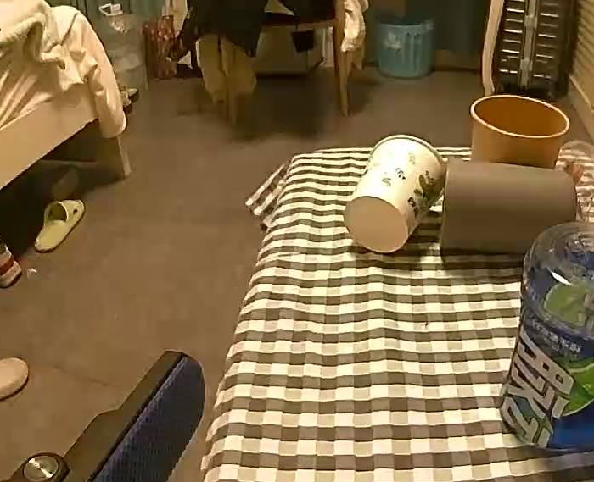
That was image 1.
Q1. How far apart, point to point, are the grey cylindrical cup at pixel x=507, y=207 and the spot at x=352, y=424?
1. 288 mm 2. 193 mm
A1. 2. 193 mm

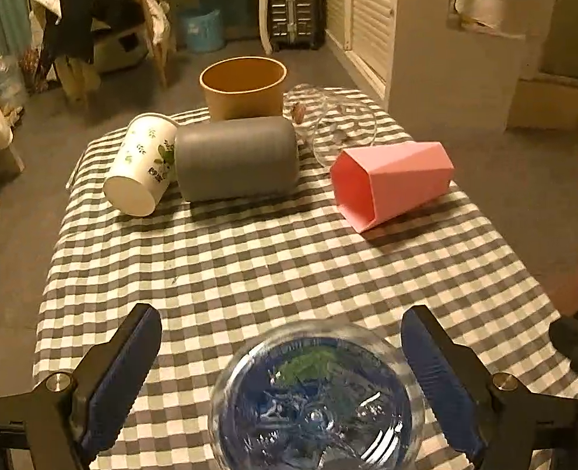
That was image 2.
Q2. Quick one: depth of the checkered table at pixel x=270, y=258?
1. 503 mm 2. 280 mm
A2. 2. 280 mm

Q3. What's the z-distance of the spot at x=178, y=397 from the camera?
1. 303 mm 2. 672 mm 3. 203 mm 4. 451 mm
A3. 3. 203 mm

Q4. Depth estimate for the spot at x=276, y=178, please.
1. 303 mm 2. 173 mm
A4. 1. 303 mm

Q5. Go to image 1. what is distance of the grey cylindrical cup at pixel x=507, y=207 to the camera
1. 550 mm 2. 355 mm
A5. 2. 355 mm

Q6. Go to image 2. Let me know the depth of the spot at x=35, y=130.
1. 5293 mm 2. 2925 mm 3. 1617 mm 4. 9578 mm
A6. 3. 1617 mm

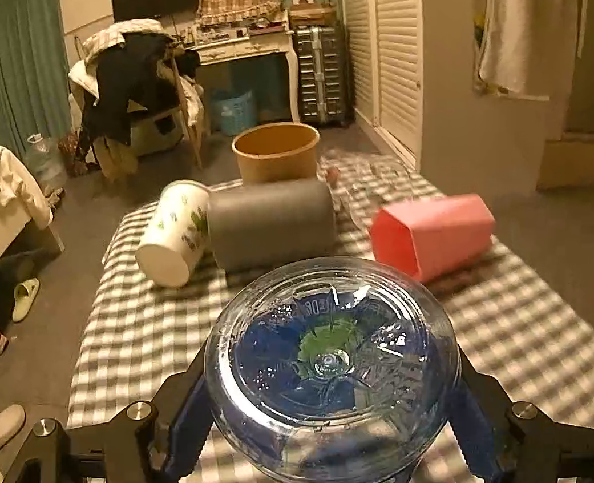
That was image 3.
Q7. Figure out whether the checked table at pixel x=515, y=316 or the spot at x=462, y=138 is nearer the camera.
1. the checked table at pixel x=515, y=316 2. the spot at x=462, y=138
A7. 1. the checked table at pixel x=515, y=316

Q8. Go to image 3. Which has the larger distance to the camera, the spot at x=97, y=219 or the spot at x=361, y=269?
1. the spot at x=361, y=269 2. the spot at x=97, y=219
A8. 2. the spot at x=97, y=219

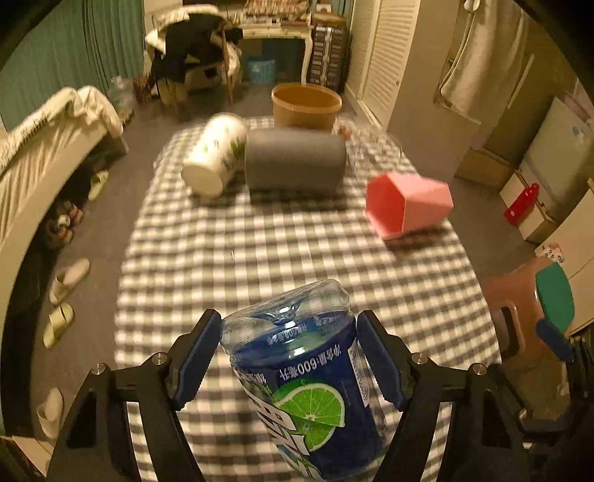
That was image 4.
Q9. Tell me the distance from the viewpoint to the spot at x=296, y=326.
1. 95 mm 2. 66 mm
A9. 1. 95 mm

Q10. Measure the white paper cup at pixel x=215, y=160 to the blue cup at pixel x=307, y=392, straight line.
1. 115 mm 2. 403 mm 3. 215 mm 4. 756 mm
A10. 3. 215 mm

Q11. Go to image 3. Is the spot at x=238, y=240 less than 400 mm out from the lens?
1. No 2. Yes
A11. 2. Yes

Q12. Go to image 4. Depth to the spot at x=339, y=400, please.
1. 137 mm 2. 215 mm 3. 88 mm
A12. 3. 88 mm

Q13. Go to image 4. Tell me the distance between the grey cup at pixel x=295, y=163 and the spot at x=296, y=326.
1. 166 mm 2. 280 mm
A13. 1. 166 mm

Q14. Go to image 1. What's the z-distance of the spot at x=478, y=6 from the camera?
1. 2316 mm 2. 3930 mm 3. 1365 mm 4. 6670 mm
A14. 1. 2316 mm

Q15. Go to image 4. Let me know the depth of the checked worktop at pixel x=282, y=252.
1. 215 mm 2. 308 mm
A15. 1. 215 mm

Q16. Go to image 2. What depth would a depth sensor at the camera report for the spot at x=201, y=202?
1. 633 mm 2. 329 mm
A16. 2. 329 mm

